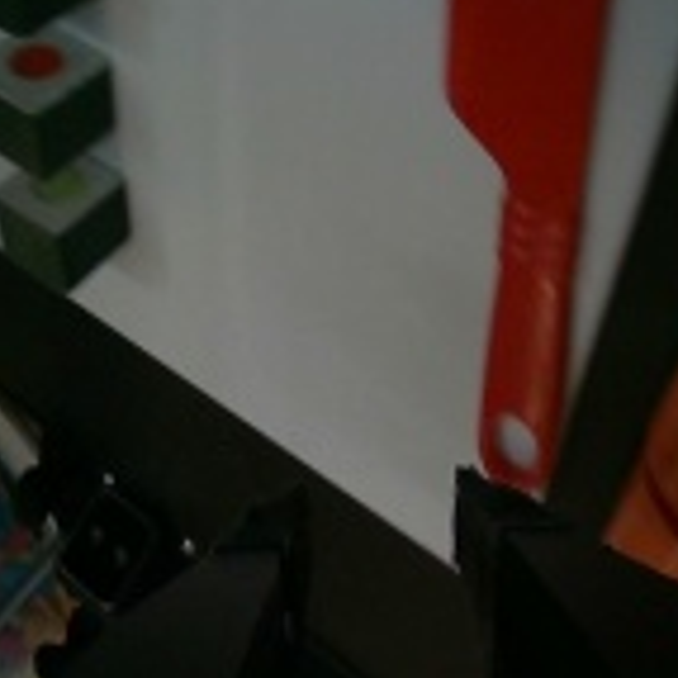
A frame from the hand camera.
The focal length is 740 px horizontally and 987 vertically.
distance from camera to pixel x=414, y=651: 12 inches.
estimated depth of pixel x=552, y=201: 8 inches.
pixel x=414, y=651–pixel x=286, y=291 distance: 5 inches.
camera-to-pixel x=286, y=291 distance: 12 inches.
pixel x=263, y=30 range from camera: 10 inches.
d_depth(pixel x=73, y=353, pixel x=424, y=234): 6 inches.
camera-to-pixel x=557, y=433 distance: 9 inches.
